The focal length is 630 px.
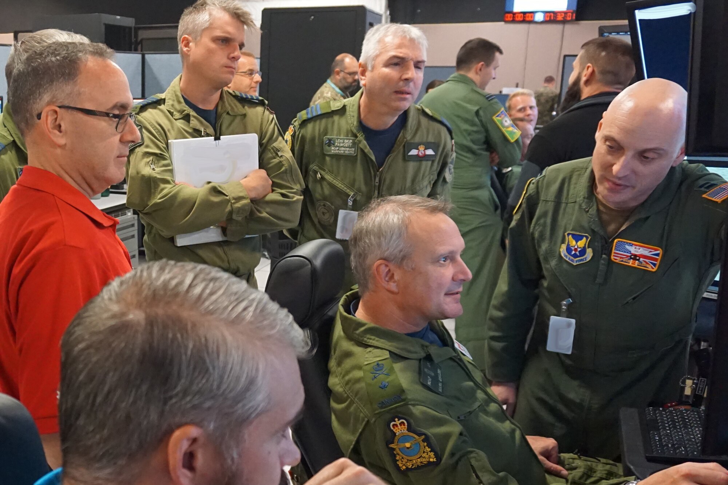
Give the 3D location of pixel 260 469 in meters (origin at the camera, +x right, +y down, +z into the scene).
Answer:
(-0.11, 0.24, 0.68)

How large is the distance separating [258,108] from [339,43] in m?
2.68

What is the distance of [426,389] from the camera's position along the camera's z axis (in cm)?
142

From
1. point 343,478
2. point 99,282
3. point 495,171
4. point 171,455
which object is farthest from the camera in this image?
point 495,171

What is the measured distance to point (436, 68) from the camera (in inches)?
290

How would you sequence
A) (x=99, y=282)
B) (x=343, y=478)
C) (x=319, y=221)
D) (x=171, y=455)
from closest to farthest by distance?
(x=171, y=455) → (x=343, y=478) → (x=99, y=282) → (x=319, y=221)

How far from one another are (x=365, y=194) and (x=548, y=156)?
0.79 m

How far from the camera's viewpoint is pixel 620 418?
1.48 meters

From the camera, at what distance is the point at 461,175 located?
347 cm

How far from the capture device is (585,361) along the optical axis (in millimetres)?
1750

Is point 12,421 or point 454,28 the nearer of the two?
point 12,421

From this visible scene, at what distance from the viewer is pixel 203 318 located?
652mm

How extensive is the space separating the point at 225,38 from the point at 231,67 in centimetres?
11

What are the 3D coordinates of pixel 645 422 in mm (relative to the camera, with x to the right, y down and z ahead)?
(644, 412, 1448)

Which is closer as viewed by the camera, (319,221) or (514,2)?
(319,221)

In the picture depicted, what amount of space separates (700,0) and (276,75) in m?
4.58

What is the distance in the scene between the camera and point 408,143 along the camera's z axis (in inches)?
99.1

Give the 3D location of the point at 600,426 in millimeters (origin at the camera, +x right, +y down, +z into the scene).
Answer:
(657, 513, 1759)

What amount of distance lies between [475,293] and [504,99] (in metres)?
3.27

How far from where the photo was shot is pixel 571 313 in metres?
1.75

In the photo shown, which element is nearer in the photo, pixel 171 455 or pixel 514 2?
pixel 171 455

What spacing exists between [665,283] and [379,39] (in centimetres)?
145

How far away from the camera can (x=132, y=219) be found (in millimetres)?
3904
